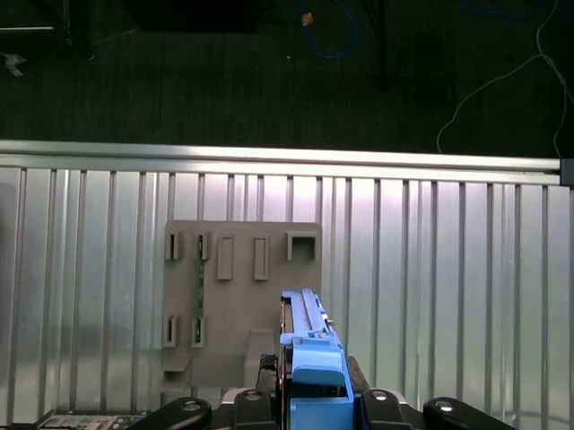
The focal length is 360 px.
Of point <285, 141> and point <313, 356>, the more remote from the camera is point <285, 141>.
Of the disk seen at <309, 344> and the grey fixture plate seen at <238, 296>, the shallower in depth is the disk.
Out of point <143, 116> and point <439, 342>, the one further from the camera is point <143, 116>.
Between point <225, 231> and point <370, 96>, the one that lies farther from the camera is point <370, 96>.
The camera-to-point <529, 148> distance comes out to 1.326 metres.
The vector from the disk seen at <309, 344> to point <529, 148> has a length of 1.538 metres.
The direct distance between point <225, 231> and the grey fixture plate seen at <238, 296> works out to 0.087 metres.
